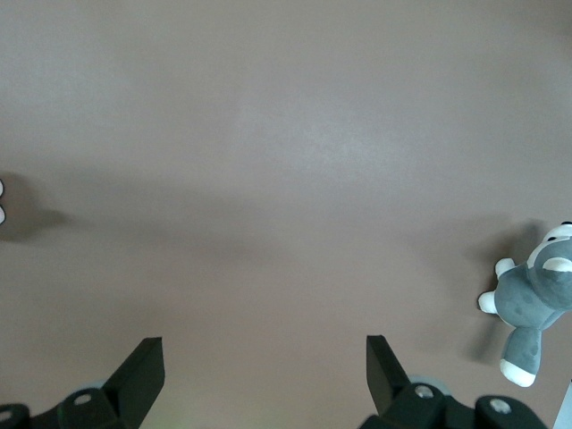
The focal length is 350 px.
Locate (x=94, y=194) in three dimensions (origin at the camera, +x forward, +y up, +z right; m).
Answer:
(0.601, 0.038, -0.339)

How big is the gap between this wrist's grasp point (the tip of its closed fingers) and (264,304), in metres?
0.494

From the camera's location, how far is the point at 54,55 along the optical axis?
0.562 meters

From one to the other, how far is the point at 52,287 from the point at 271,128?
0.491 meters

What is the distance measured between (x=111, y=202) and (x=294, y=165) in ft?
1.077

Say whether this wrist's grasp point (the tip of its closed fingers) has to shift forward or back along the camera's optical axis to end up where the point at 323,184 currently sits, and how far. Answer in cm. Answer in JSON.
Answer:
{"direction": "forward", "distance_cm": 45.0}

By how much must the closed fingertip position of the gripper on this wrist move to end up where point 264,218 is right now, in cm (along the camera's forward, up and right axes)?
(45.6, 5.5, -3.2)

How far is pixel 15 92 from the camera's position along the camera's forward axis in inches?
22.39

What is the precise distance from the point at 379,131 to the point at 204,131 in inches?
11.93

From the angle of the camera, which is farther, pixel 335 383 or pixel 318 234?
pixel 335 383

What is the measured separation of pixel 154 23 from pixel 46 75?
199mm

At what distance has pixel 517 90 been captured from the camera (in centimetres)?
59.9

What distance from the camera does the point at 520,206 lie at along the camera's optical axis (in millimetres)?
632

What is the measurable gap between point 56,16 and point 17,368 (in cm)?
63.2

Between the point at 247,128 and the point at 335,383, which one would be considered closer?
the point at 247,128

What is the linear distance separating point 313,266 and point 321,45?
38.5cm

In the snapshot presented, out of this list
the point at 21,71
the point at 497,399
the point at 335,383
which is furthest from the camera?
the point at 335,383

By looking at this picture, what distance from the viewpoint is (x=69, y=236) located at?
611mm

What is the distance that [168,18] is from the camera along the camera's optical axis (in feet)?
1.839

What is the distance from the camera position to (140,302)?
0.636 m

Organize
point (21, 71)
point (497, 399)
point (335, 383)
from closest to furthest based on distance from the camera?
1. point (497, 399)
2. point (21, 71)
3. point (335, 383)

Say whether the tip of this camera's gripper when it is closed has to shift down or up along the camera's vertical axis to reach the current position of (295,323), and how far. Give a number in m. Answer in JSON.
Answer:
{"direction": "down", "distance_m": 0.143}

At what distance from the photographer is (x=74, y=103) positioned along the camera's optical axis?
57.5 cm

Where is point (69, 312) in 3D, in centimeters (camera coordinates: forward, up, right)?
(63.3, -17.8, -40.5)

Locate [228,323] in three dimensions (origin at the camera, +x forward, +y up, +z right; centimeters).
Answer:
(64.9, -20.1, -11.2)

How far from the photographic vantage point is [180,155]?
1.957 feet

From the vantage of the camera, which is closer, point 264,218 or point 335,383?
point 264,218
